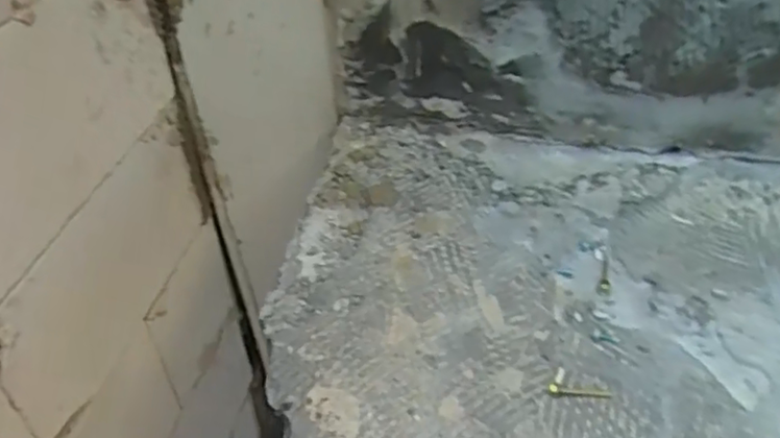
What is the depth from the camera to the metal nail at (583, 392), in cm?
53.8
